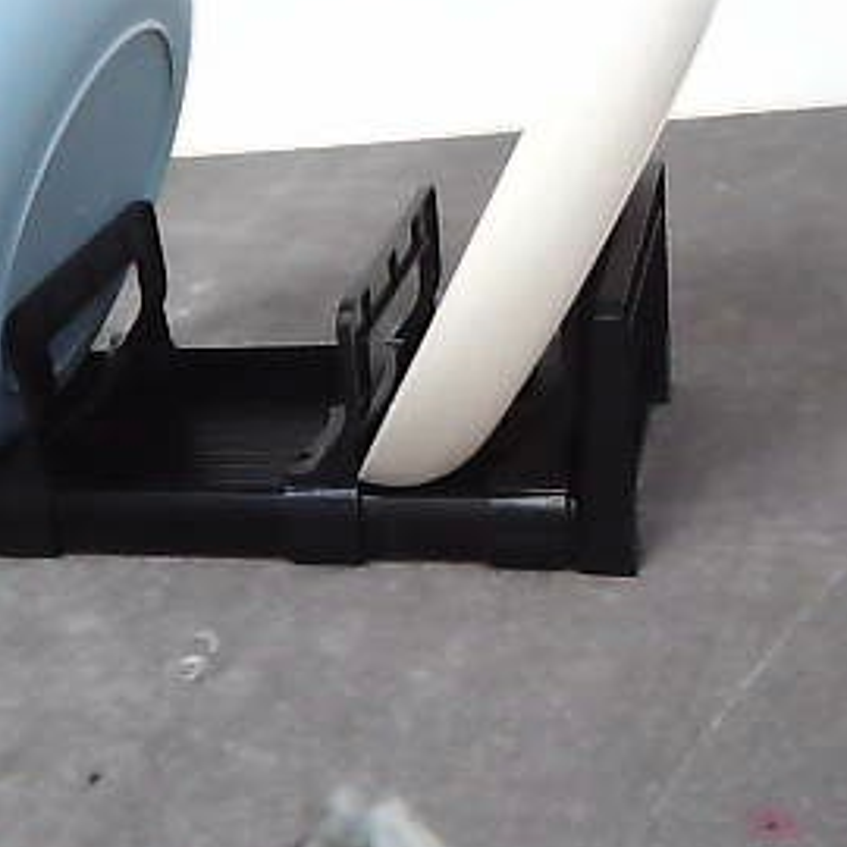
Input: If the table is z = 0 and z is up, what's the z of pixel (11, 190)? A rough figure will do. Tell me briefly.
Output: Pixel (11, 190) is 117 mm above the table.
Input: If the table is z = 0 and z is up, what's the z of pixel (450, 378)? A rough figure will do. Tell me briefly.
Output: Relative to the table, the height of pixel (450, 378) is 72 mm.
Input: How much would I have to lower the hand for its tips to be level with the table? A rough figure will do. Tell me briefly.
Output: The tool tip's height over the table is 125 mm.
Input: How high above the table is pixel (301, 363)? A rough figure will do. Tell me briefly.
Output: Relative to the table, the height of pixel (301, 363) is 17 mm.
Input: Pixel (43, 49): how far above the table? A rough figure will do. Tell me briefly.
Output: Pixel (43, 49) is 148 mm above the table.
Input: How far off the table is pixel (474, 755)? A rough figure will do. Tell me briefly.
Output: Measured up from the table, pixel (474, 755) is at 0 mm.
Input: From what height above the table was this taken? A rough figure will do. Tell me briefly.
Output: The camera is 218 mm above the table.
